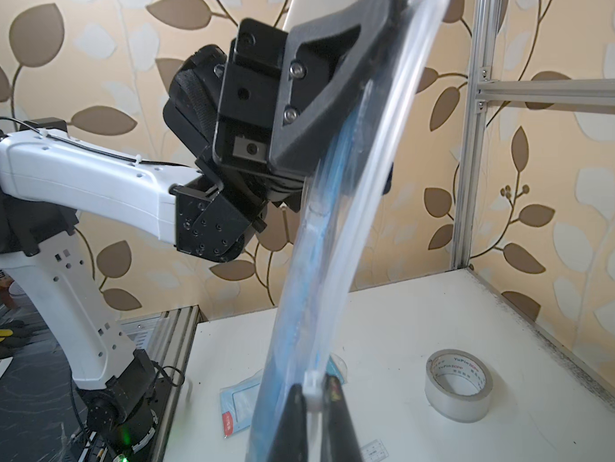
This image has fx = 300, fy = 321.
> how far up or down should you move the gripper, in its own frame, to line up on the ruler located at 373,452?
Down 14.7 inches
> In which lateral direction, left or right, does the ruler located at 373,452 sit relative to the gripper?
Right
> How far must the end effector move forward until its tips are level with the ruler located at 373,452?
7.6 inches
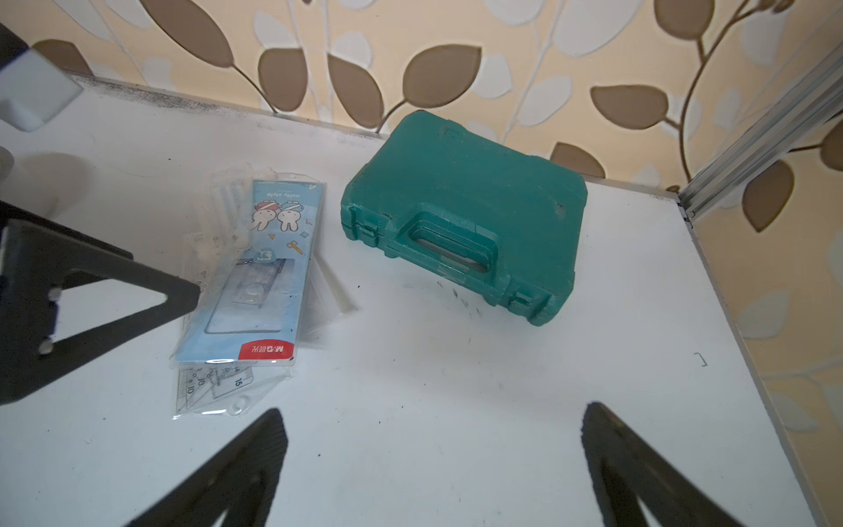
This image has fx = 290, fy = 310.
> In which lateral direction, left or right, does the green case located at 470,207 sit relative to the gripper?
Right
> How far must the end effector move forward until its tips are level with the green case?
9.3 inches
